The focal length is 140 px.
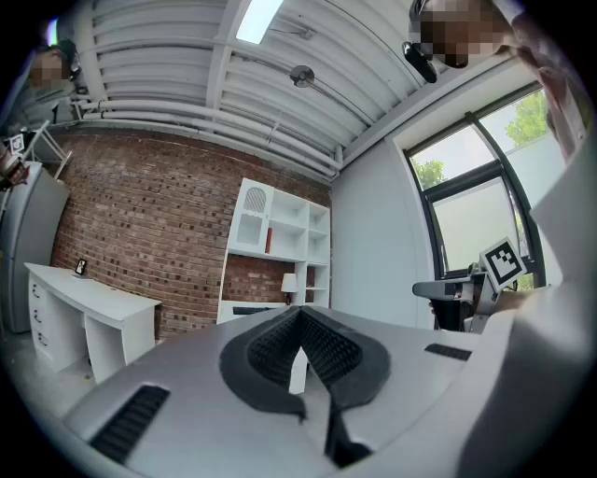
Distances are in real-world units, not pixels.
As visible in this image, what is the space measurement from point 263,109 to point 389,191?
1.747 metres

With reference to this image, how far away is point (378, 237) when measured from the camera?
1.342 meters

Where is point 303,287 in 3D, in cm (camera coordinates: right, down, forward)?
(4.5, 44.6, 126.1)

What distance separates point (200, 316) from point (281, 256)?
92.4cm

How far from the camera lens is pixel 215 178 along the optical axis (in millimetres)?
1337

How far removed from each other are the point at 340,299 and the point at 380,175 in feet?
5.092

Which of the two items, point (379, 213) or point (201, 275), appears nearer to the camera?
point (201, 275)

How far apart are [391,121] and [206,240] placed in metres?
2.321

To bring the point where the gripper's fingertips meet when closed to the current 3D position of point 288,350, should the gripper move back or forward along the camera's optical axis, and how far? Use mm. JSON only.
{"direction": "back", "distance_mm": 23}

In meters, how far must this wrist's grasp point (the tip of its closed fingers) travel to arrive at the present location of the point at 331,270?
1.824

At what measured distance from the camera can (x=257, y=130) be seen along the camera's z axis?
1.235m

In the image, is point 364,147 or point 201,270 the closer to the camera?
point 201,270

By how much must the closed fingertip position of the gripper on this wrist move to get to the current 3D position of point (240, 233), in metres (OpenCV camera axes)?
(-0.478, -0.094, 0.973)

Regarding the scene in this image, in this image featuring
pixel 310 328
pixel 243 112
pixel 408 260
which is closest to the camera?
pixel 310 328

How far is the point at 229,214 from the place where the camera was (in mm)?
1344

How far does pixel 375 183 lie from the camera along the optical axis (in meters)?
1.455

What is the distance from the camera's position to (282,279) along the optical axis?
1472 millimetres

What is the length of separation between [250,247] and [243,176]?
937 millimetres

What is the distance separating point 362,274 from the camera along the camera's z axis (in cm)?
142.9

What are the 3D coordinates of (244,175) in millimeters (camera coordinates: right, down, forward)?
(-630, -737, 1511)

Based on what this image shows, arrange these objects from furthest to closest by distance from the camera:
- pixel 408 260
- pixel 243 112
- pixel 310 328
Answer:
1. pixel 243 112
2. pixel 408 260
3. pixel 310 328

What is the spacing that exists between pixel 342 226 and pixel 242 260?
51.38 inches

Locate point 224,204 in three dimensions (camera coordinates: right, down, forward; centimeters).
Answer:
(-76.7, -35.1, 133.7)

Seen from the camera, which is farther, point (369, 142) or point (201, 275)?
point (369, 142)

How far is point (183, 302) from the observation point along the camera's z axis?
0.971 m

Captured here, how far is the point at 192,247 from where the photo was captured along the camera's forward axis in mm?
1114

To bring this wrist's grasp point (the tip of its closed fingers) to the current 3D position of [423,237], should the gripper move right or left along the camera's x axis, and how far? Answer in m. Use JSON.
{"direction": "right", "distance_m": 1.017}
